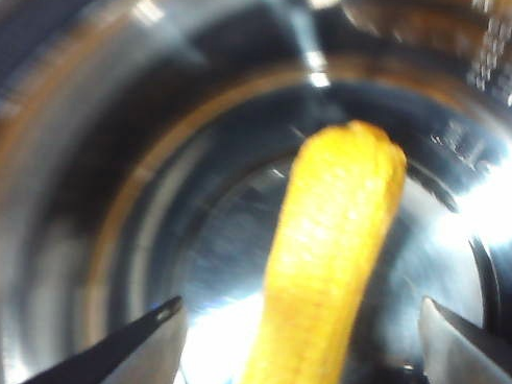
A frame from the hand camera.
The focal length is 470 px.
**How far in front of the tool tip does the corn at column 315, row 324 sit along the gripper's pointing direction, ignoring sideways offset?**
11 mm

